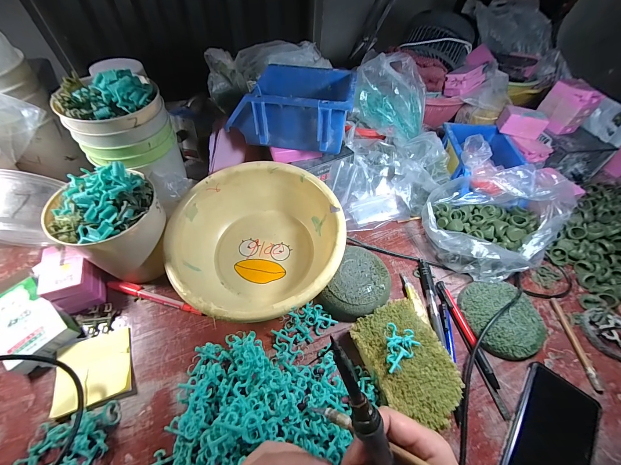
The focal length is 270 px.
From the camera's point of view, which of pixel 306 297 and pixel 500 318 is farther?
pixel 500 318

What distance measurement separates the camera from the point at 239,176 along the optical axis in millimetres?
406

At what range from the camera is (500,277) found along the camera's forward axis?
0.39 m

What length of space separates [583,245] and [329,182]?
1.355 feet

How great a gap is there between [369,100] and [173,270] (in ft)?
1.43

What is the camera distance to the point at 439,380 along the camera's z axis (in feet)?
0.98

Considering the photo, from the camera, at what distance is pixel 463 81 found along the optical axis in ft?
1.79

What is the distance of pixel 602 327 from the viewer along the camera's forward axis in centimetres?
38.1

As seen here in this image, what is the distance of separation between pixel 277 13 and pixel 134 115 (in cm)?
102.9

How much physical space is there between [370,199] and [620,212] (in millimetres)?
451

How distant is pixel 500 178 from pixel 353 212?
0.749 ft

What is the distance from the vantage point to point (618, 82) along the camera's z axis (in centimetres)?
14.7

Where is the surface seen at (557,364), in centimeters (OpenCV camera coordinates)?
(32.1, 17.2, 34.9)

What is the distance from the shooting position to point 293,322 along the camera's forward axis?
1.174 feet

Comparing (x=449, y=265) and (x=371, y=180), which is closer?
(x=449, y=265)

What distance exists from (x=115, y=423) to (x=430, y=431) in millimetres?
318

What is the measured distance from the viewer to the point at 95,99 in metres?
0.31

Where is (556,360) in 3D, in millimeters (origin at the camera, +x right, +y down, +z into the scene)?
(322, 168, 351)

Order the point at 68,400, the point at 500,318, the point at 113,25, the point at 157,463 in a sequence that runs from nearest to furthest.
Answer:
the point at 157,463 → the point at 68,400 → the point at 500,318 → the point at 113,25

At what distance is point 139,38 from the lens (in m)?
0.92

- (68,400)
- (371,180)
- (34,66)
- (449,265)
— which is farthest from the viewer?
(34,66)

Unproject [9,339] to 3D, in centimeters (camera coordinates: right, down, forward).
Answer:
(-34.3, 12.2, 30.5)

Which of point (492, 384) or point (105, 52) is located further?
point (105, 52)
